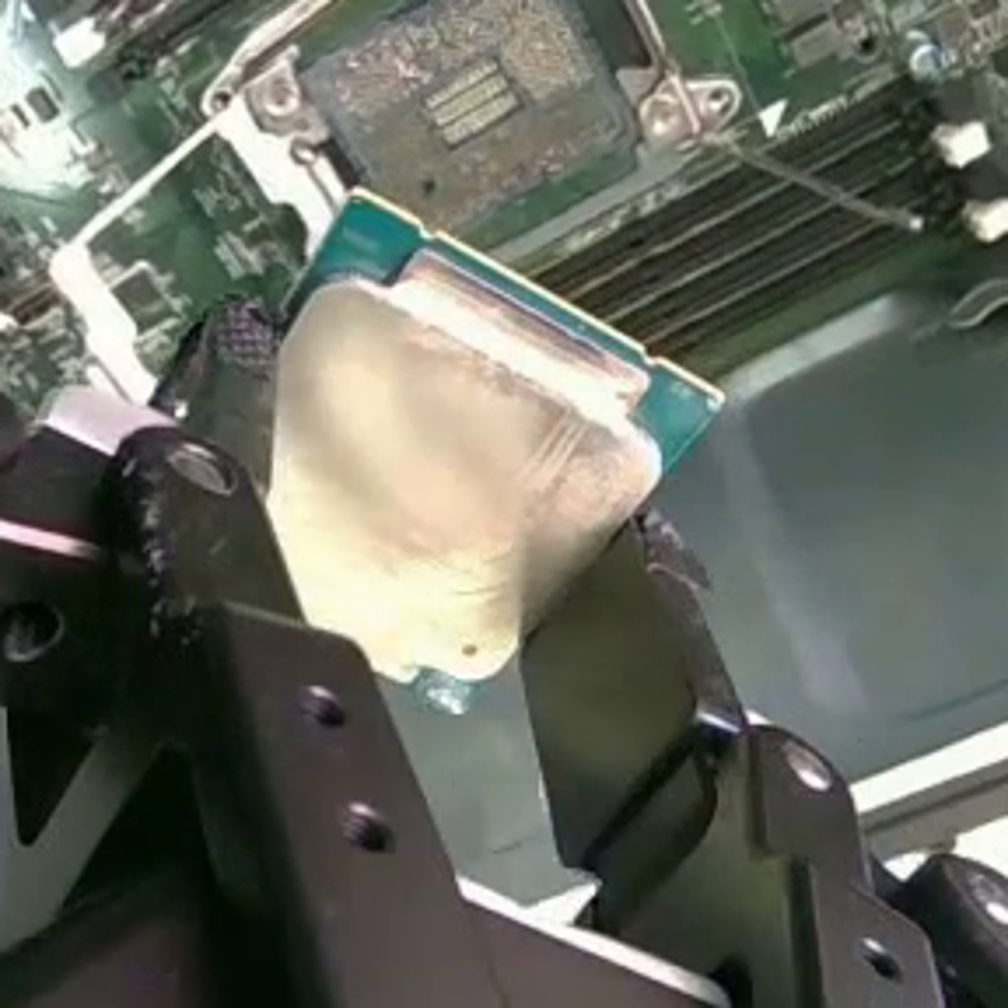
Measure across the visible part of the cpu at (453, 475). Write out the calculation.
Actual size ≈ 4.0 cm
Endpoints: (274, 371), (592, 555)
Apparent size = √((592 - 274)² + (555 - 371)²) = 367 px
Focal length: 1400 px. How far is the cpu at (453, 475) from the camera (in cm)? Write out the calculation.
Depth = focal length × actual size / apparent size = 1400 × 4.0 / 367 = 15.3 cm
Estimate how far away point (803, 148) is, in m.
0.309
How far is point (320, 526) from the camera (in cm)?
15.0
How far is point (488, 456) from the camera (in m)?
0.144
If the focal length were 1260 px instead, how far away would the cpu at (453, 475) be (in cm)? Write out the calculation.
Depth = focal length × actual size / apparent size = 1260 × 4.0 / 367 = 13.7 cm
